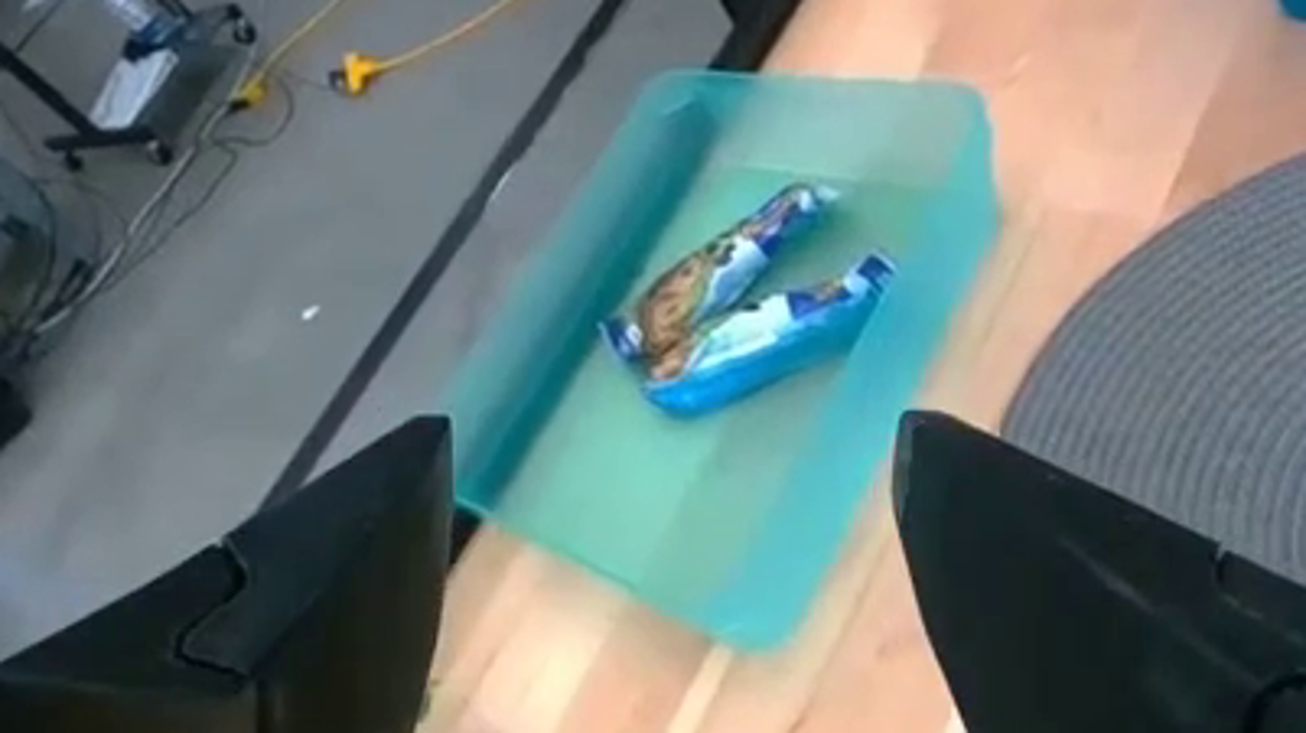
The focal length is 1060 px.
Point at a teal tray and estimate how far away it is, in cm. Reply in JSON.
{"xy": [698, 506], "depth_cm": 47.1}
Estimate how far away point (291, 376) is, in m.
2.302
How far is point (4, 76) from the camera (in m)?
4.079
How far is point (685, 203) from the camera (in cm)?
59.3
